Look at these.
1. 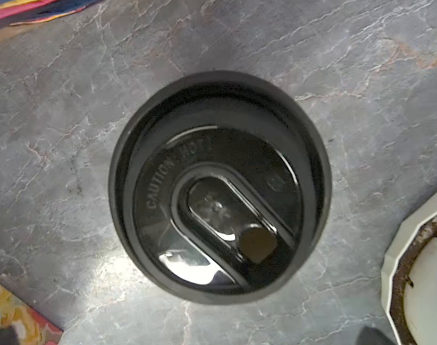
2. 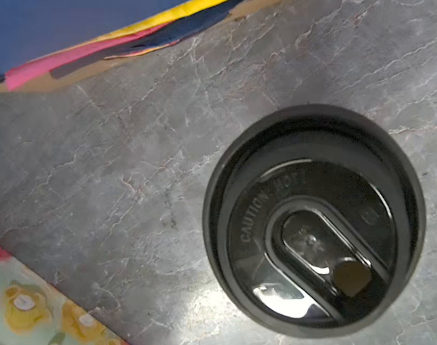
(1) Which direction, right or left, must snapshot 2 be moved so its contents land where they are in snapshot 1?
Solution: left
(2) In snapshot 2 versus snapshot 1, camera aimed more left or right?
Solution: left
